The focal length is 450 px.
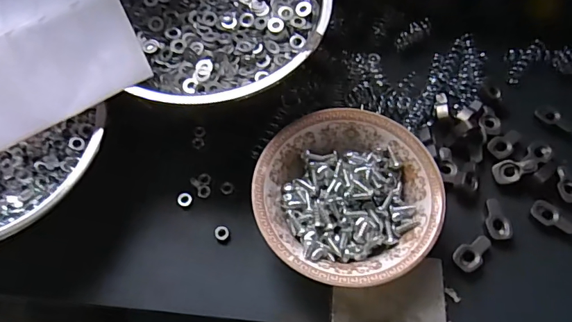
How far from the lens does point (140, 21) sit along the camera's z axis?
346mm

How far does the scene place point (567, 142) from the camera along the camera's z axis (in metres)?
0.352

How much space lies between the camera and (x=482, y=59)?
37.3 cm

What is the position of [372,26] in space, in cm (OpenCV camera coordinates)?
(7.6, -11.8, 39.1)

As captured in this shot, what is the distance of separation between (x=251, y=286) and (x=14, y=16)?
246 mm

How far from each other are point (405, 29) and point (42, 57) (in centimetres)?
28.3

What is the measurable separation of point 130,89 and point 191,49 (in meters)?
0.061

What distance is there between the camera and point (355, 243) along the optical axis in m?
0.295

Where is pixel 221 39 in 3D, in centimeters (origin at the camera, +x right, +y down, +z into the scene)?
(-4.8, -9.0, 33.3)

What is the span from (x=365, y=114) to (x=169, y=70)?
5.76 inches

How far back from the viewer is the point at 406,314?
0.294m

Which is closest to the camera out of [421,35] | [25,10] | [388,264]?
[388,264]

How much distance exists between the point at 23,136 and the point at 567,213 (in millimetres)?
379

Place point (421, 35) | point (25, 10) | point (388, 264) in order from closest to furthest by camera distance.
point (388, 264) < point (25, 10) < point (421, 35)

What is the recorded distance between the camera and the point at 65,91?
293 mm

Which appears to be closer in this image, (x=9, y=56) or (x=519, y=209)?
(x=9, y=56)

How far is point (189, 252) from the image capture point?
0.322 metres

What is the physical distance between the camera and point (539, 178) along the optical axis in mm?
319

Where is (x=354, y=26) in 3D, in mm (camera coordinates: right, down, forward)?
(60, -118, 392)

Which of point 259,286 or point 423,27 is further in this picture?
point 423,27

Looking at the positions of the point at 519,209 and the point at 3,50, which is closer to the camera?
the point at 3,50

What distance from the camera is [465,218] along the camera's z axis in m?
0.327

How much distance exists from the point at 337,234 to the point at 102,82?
18.4 centimetres
